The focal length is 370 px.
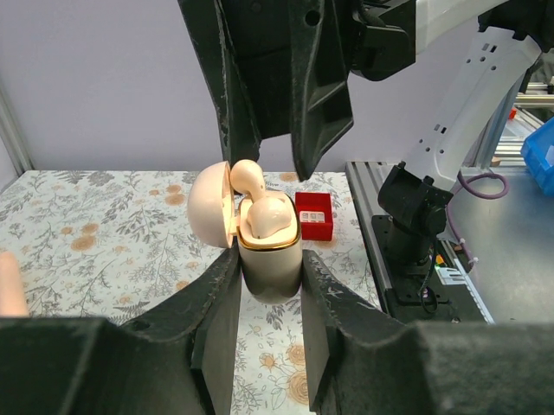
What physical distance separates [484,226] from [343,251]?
0.26 meters

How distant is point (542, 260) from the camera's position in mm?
580

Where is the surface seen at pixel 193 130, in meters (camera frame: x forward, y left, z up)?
(0.802, 0.180, 0.165)

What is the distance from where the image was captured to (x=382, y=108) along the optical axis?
781mm

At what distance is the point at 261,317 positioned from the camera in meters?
0.49

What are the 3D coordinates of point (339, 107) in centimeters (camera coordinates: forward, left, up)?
(21.3, -3.6, 5.7)

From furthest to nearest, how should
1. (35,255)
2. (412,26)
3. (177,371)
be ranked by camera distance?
(35,255) > (412,26) > (177,371)

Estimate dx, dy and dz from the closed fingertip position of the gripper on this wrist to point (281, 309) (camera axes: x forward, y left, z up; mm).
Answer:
(357, -9, -118)

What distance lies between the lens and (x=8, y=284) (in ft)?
1.63

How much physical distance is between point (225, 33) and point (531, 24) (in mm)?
378

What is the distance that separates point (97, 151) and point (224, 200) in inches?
31.95

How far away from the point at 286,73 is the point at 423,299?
1.331ft

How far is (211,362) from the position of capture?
0.07 metres

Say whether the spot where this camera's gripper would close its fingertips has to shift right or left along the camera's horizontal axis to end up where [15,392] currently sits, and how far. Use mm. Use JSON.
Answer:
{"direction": "left", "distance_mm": 18}

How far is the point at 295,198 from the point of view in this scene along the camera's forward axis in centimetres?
67.8

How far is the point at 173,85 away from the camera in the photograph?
2.451ft

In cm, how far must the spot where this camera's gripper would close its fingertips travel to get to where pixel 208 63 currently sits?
10.9

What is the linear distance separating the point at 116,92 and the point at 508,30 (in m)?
0.68

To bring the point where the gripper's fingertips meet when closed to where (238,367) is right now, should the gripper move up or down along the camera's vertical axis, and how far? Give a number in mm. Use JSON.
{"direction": "down", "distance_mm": 168}

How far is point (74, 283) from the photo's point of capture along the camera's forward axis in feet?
1.78

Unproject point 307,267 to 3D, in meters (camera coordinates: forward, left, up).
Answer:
(0.119, -0.010, -0.019)

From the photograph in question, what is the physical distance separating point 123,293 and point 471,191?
54.4cm

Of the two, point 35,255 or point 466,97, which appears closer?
point 466,97

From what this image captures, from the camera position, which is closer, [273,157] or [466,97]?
[466,97]

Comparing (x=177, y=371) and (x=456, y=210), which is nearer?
(x=177, y=371)

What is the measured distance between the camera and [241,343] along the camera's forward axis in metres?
0.46

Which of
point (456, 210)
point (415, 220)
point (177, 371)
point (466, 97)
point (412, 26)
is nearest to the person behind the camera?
point (177, 371)
